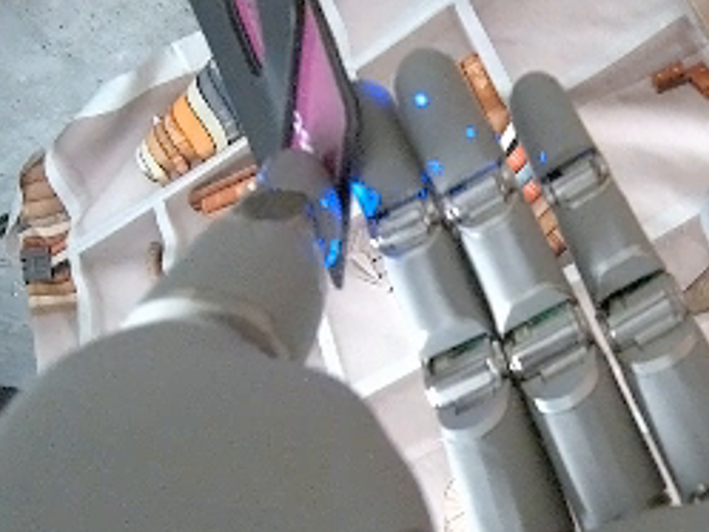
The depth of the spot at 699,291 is 50.4 cm.
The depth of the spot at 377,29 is 81.6 cm.
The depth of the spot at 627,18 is 63.5 cm.
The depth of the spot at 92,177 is 100.2 cm.
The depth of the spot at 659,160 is 56.4 cm.
